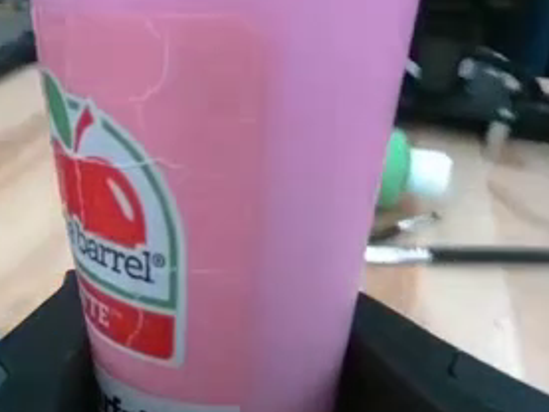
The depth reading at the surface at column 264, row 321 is 7 centimetres.
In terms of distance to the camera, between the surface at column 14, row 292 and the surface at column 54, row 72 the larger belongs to the surface at column 14, row 292.
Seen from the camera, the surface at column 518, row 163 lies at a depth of 50 centimetres.
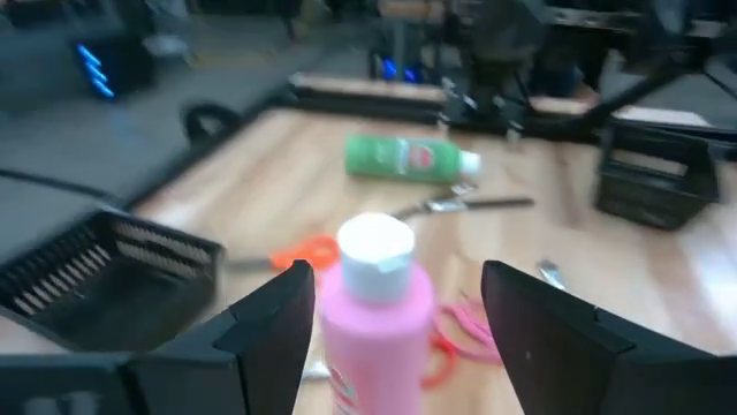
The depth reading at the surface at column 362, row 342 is 13 centimetres.
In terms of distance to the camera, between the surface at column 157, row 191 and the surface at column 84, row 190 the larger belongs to the surface at column 84, row 190.
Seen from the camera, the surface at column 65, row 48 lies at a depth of 293 centimetres.
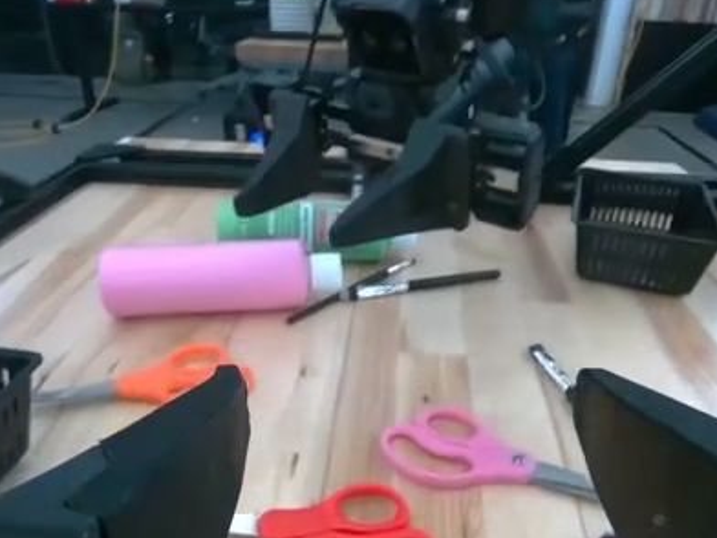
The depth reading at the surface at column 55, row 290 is 45 centimetres.
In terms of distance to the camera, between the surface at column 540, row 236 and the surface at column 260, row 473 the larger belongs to the surface at column 540, row 236.
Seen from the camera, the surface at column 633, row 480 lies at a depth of 9 centimetres.
